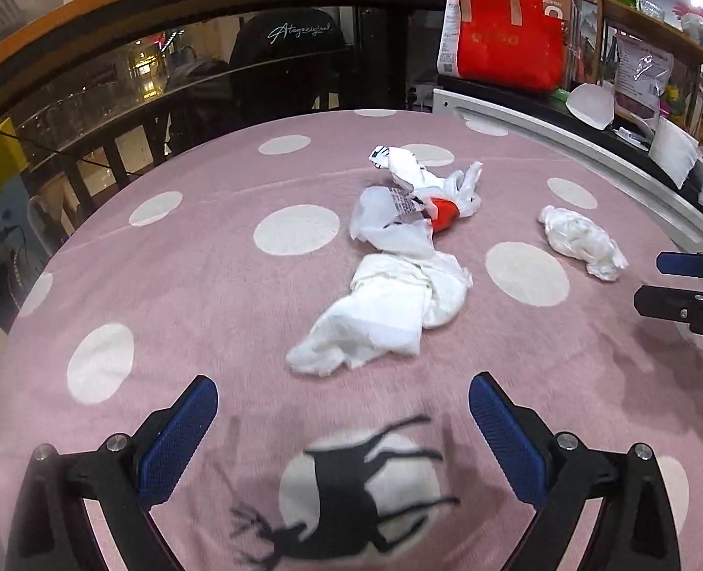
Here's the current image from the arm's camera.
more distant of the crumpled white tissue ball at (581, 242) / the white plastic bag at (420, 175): the white plastic bag
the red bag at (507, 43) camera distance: 45.0 cm
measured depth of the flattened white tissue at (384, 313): 16.8 cm
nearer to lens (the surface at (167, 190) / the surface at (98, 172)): the surface at (167, 190)
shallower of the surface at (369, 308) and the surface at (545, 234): the surface at (369, 308)
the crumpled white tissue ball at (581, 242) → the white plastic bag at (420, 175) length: 14.8 cm
